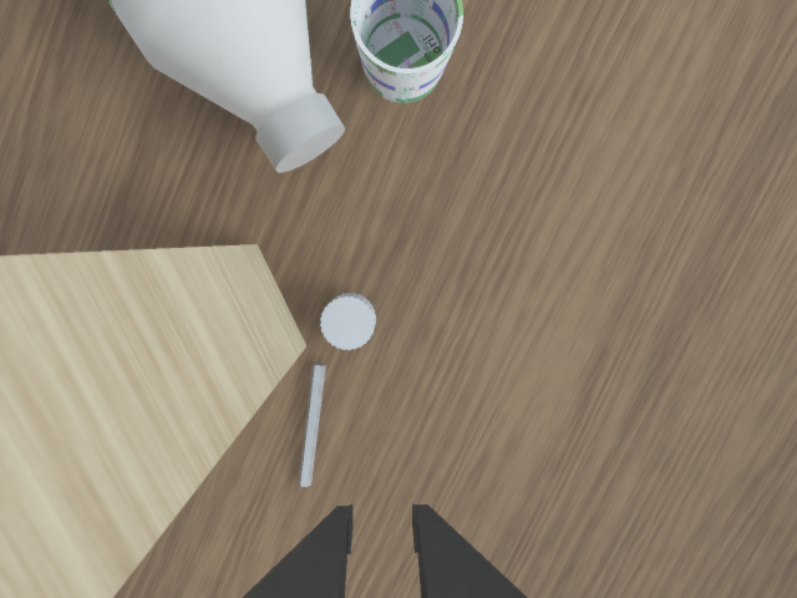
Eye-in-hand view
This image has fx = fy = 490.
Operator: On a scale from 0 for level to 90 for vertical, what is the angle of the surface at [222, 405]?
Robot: 90 deg
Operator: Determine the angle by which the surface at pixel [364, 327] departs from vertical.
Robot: 90 deg
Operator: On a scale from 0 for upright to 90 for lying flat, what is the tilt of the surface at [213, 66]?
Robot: 48 deg
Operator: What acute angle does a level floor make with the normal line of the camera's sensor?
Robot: 83 deg
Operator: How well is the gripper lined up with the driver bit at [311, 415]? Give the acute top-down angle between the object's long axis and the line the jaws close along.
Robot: 82 deg
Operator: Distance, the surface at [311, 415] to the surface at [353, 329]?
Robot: 47 mm
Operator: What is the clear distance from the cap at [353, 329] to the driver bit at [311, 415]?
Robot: 12 mm
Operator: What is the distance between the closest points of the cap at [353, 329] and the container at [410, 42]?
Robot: 84 mm
